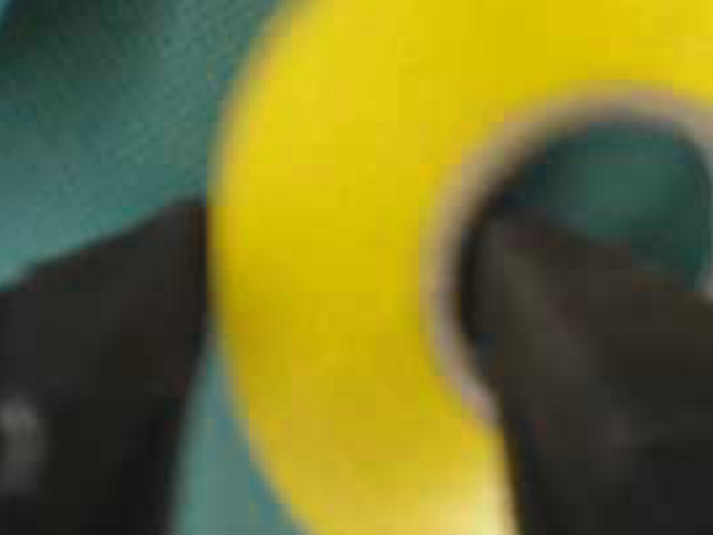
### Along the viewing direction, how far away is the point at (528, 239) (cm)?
In this image, the depth of the point at (528, 239) is roughly 14.4 centimetres.

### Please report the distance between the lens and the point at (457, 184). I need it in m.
The depth of the point at (457, 184) is 0.147 metres.

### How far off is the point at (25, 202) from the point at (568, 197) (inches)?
The point at (25, 202) lies at a distance from the point at (568, 197) of about 2.1 inches.

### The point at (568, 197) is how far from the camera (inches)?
Seen from the camera, the point at (568, 197) lies at a depth of 6.9 inches.

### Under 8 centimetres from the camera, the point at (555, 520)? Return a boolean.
False

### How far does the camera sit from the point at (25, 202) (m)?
Measured from the camera, the point at (25, 202) is 0.170 metres away.

